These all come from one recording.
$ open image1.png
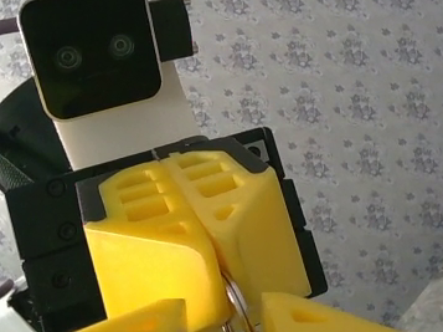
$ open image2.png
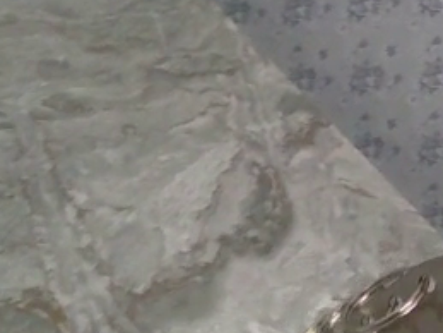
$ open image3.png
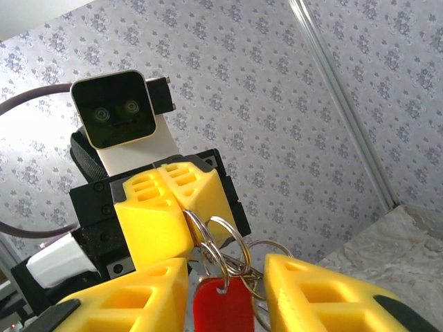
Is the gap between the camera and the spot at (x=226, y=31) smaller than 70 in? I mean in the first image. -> Yep
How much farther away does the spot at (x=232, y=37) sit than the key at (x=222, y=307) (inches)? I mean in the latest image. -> 26.2
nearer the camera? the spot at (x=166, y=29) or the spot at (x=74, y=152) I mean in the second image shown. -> spot at (x=74, y=152)
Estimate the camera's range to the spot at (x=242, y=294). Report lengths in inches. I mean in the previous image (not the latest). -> 20.6
